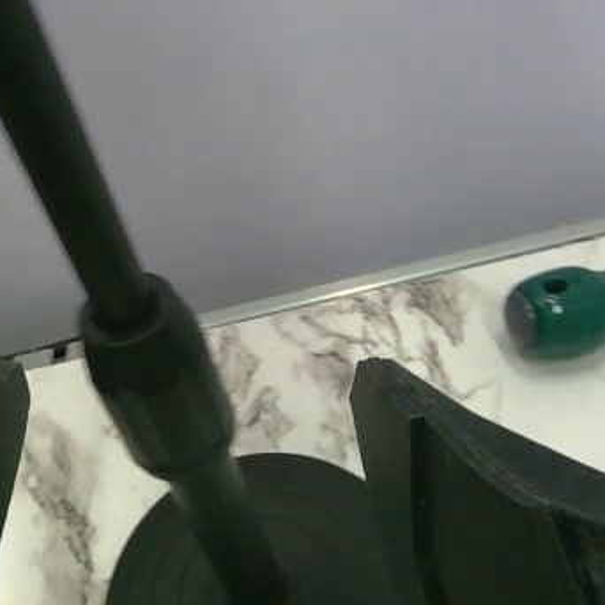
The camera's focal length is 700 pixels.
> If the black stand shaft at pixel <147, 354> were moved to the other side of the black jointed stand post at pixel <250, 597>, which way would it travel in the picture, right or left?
Right
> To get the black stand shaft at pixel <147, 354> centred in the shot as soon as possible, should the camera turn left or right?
Left
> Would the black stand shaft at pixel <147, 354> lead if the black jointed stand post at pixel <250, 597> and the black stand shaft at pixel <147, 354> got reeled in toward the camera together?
Yes
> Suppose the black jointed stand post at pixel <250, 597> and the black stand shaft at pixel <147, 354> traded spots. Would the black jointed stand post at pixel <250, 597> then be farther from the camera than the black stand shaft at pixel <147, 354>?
No
